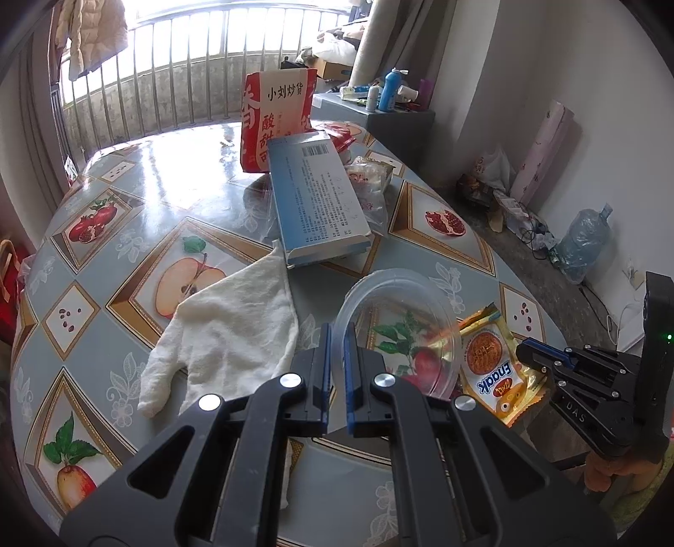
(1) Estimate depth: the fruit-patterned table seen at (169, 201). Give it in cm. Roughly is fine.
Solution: approx. 26 centimetres
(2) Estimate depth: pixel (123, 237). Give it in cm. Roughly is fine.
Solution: approx. 22 centimetres
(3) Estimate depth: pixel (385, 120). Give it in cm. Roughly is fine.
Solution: approx. 91 centimetres
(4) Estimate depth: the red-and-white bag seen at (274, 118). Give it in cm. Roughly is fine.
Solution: approx. 29 centimetres
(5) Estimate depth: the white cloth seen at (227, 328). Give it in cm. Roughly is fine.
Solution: approx. 17 centimetres
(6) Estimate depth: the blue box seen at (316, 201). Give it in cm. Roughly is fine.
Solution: approx. 22 centimetres
